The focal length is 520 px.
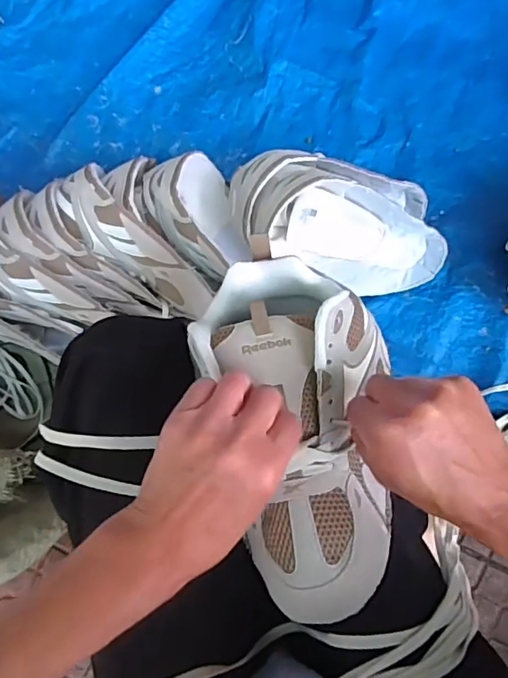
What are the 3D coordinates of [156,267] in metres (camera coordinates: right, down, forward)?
(-0.119, -0.086, 0.641)

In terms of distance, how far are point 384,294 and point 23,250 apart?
0.46m

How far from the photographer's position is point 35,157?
797 mm

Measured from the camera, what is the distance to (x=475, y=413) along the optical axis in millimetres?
282

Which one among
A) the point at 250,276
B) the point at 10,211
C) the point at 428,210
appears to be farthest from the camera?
the point at 428,210

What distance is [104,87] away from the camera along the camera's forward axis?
797 mm

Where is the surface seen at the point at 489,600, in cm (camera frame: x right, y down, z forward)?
(31.1, 34.5, 66.5)

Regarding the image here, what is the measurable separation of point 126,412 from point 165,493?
0.10 meters

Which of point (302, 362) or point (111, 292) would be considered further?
point (111, 292)

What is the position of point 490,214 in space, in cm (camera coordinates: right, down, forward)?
(32.4, -17.0, 71.8)

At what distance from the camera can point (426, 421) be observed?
0.27 meters

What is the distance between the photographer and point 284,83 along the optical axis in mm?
785

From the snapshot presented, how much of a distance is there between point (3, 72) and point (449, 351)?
0.78m

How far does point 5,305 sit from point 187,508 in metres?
0.50

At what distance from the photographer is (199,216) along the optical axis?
2.477 ft

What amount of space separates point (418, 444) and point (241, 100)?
0.67 metres

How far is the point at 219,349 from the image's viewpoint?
14.40 inches

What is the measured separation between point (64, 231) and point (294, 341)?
0.38 m

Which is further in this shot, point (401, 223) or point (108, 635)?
point (401, 223)

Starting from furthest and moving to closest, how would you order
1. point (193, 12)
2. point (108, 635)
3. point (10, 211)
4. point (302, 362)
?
point (193, 12)
point (10, 211)
point (302, 362)
point (108, 635)

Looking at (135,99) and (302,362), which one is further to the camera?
(135,99)

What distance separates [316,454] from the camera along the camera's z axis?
0.34 m

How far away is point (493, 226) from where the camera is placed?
71.4 cm
